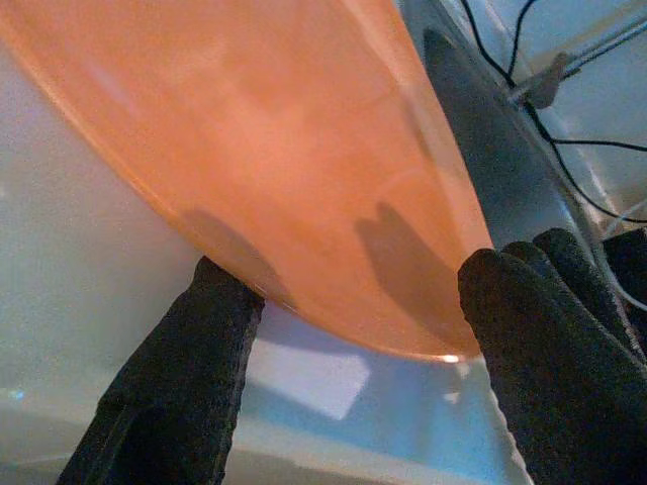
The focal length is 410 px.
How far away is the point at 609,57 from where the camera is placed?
22.24 inches

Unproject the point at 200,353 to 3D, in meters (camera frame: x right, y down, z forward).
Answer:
(-0.020, 0.017, 0.068)

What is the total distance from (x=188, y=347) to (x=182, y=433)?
0.013 meters

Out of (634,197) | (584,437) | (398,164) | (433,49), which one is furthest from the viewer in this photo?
(634,197)

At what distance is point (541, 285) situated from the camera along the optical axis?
7.8cm

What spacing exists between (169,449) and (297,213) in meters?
0.079

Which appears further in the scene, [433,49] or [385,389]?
[433,49]

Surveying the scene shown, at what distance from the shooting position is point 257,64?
14.0cm

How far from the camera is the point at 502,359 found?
80mm

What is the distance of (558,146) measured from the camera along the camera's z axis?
673 millimetres

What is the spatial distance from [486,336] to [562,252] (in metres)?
0.071

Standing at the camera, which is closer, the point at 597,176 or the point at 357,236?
the point at 357,236

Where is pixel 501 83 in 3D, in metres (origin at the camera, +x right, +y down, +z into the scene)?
(0.251, -0.230, 0.570)

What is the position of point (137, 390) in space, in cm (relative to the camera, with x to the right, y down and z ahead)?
(-2.7, 2.1, 6.0)

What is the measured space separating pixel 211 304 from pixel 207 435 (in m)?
0.022

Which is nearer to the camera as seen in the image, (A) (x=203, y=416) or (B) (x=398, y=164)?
(A) (x=203, y=416)

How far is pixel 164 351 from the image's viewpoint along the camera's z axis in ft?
0.216

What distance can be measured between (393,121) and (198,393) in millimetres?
177

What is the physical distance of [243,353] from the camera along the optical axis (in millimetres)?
77

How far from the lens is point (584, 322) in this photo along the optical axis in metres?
0.067

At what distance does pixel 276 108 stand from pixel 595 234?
29.40 inches

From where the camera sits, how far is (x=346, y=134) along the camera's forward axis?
0.174 metres

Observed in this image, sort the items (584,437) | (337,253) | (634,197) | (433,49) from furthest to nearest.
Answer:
(634,197), (433,49), (337,253), (584,437)
